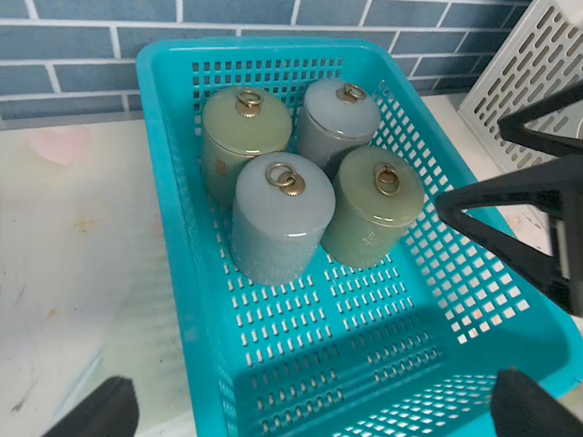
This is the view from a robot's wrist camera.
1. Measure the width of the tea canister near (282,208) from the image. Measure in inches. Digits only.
3
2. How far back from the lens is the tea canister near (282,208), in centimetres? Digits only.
29
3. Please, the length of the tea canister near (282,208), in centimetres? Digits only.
11
